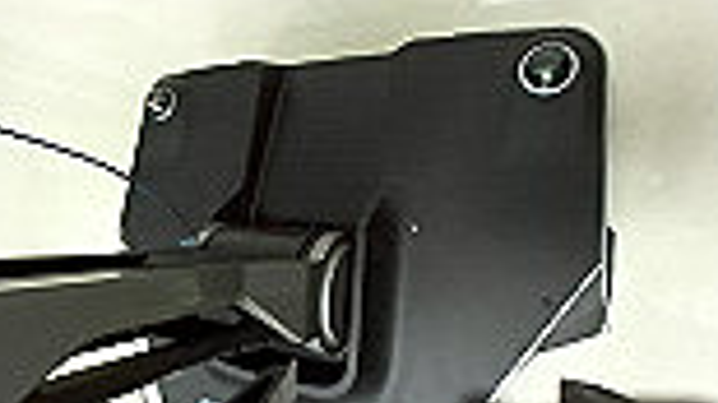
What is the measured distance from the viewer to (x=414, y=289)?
43.1 centimetres

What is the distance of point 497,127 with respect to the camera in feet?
1.418

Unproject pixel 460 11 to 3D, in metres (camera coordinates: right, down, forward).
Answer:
(0.182, -0.339, 0.746)

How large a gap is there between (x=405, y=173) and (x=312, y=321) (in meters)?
0.184

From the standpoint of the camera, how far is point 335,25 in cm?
84.3

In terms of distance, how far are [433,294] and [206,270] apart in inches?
8.94

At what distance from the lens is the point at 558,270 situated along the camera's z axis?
0.392m

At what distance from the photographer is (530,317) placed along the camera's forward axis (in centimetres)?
39.1

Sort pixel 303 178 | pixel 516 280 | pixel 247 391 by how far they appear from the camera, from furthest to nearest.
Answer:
pixel 303 178 > pixel 516 280 > pixel 247 391

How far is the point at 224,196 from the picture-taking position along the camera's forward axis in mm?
562

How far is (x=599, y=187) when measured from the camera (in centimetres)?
39.2

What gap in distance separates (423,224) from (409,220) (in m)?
0.016

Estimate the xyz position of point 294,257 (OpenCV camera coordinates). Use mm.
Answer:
(-61, 53, 396)

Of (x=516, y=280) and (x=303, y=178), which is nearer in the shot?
(x=516, y=280)

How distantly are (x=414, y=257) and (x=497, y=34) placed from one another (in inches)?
9.94

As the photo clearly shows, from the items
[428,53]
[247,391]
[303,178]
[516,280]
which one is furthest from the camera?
[303,178]

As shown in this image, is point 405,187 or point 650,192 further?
point 650,192

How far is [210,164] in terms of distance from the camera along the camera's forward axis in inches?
23.12

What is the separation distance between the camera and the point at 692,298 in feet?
1.874

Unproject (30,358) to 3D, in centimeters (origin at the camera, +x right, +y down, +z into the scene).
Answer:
(-16.1, 7.7, 20.4)

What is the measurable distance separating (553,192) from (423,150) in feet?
0.448

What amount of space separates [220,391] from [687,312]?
628 mm
